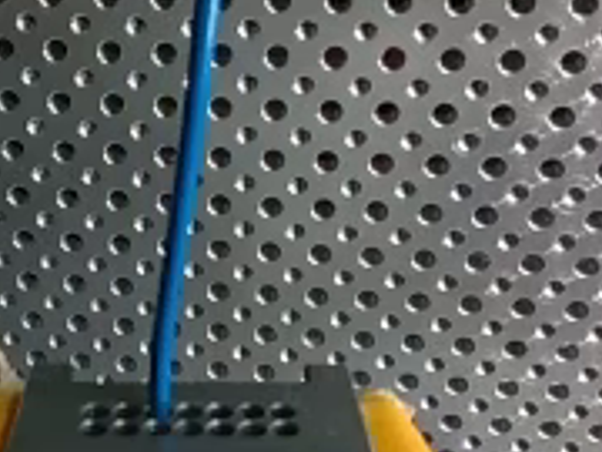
### How far from the camera would you say the table seen at (546, 182) is, in cm?
38.5cm.

### How far from the camera would you say pixel (436, 292) is, in cm?
40.9cm.

### How far from the camera would you say pixel (439, 279) is, in cm?
40.6cm.

### How far from the camera would you say pixel (586, 18) is, in cm?
35.6cm.

### How far from the camera would you say pixel (198, 359) is, in cm?
42.7cm.

### How far from the camera would you say pixel (510, 189) is, in cm?
38.6cm.

